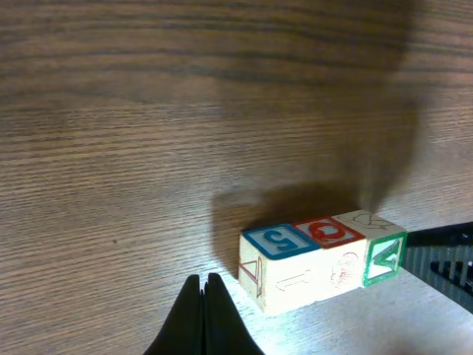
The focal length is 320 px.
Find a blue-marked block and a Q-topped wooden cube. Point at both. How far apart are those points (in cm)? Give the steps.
Blue-marked block: at (281, 242), depth ≈ 15.8 cm
Q-topped wooden cube: at (309, 259), depth ≈ 14.9 cm
Difference across the image ≈ 1.3 cm
Depth difference = 15.8 − 14.9 = 0.9 cm
Total distance = √(difference across the image² + depth difference²) = √(1.3² + 0.9²) = 1.6 cm
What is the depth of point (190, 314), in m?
0.07
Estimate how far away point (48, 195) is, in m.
0.12
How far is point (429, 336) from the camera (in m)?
0.29
